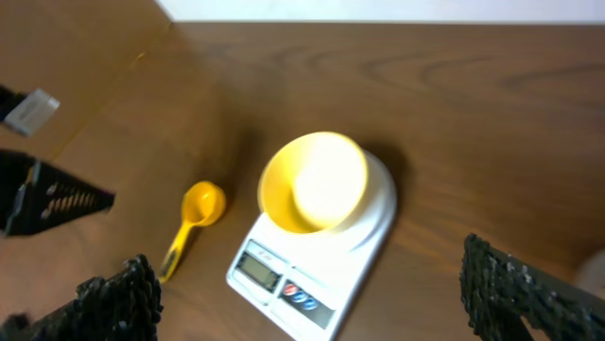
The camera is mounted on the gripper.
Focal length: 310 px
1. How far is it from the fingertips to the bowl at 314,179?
around 0.275 m
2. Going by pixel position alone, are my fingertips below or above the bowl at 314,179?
below
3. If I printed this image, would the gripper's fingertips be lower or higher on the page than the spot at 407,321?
higher
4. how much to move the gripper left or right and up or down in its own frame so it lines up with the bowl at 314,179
right: 0.016 m, down: 0.093 m
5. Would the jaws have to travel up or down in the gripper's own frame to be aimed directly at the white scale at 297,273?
down
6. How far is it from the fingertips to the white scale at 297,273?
around 0.262 m
